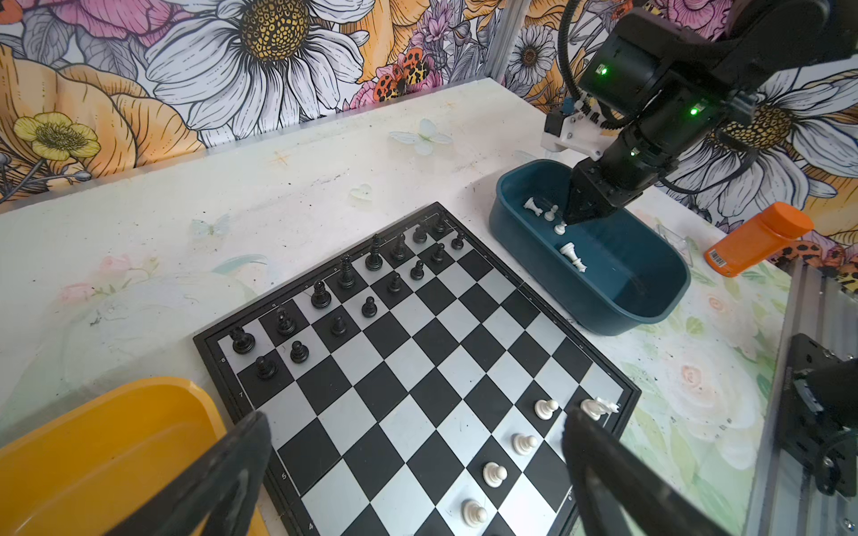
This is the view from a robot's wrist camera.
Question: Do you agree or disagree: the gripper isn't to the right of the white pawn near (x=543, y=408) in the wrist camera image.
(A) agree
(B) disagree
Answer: (A)

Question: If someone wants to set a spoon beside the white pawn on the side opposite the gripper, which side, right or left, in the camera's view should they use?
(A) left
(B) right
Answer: (B)

